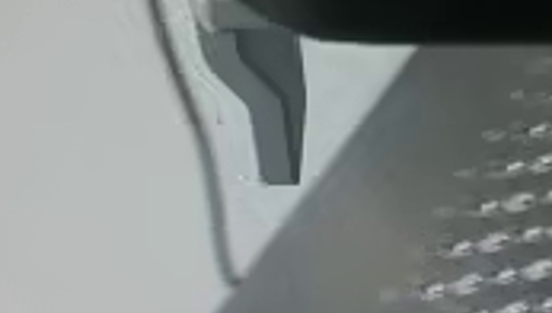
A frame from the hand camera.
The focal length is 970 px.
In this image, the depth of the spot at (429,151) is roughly 38.8 cm.
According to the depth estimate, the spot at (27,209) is 38.9 cm from the camera.
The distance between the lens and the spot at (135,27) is 42.1 cm.
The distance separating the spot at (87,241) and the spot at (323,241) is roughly 8.9 cm.
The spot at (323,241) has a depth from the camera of 37.4 cm.
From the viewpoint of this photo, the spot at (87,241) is 38.1 cm away.
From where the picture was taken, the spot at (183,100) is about 40.4 cm away.
